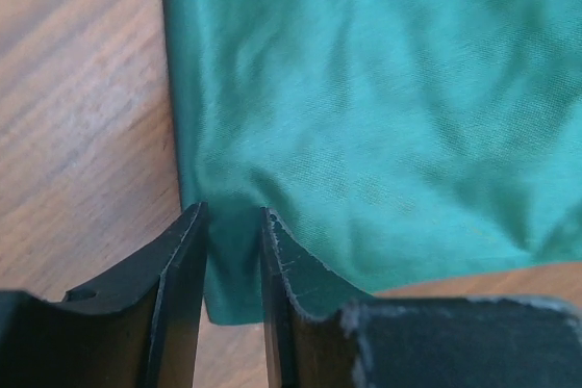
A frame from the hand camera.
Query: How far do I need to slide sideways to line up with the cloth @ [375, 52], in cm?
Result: right by 5.5 centimeters
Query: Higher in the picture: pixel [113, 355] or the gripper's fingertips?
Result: the gripper's fingertips
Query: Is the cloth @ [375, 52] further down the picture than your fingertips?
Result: no
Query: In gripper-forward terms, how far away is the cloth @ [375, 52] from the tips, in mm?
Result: 52 millimeters
